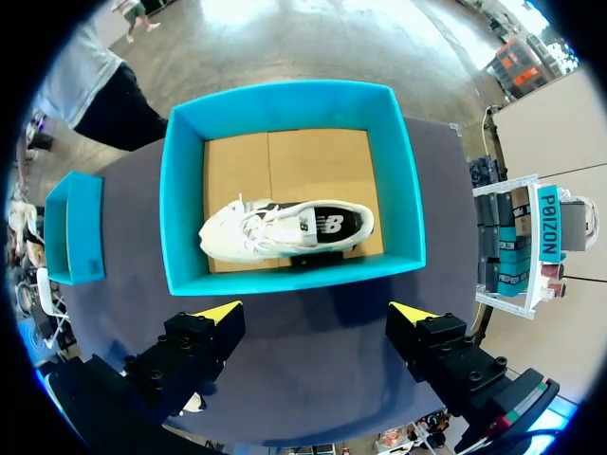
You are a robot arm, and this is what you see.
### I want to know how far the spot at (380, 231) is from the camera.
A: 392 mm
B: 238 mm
A

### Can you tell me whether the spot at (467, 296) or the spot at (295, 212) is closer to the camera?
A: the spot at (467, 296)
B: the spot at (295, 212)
B

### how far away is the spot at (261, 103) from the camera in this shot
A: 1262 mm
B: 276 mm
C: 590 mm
B

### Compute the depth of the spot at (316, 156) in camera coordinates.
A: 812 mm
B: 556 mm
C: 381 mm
C

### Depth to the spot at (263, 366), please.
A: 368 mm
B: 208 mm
A

